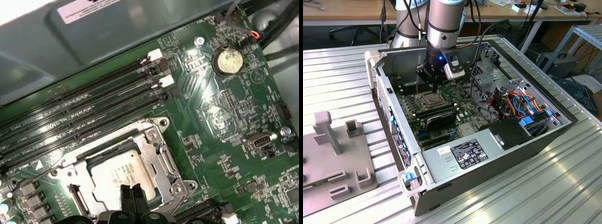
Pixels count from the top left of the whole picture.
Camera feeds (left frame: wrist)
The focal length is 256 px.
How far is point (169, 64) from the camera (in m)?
0.20
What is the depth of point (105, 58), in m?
0.20
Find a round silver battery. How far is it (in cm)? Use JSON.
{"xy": [228, 60], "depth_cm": 19.8}
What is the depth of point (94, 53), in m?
0.17
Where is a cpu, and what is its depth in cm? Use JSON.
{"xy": [117, 174], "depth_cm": 19.6}
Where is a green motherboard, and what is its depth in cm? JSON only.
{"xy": [236, 165], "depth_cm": 20.7}
